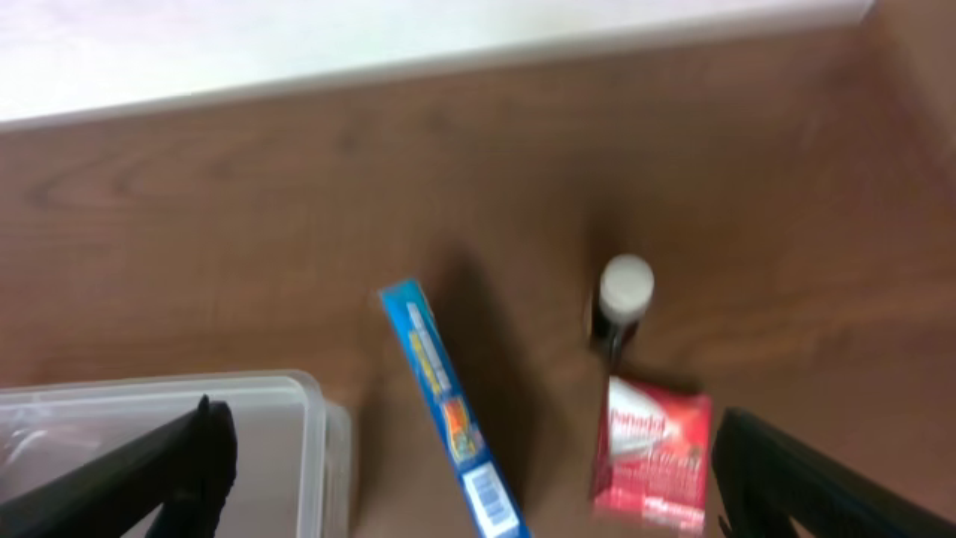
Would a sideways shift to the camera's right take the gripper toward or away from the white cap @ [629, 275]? Toward.
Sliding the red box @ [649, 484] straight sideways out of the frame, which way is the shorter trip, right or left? Right.
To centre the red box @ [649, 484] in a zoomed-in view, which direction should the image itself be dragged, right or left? Left.
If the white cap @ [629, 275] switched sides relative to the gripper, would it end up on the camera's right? No.
